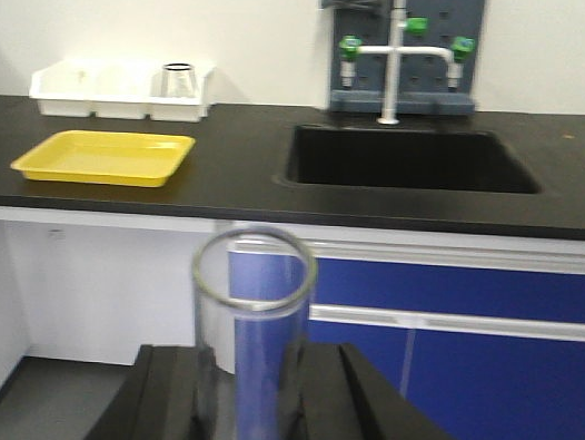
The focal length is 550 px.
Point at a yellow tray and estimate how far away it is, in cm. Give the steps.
Position in the image: (136, 159)
Edges: (26, 152), (181, 162)
Span in pixels = √((181 − 26)² + (162 − 152)²) = 155 px
True span ≈ 33.2 cm
Distance = focal length × true span / span in pixels = 550 × 33.2 / 155 = 117.8 cm
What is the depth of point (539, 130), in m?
1.402
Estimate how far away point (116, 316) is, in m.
1.597
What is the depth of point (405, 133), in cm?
141.7
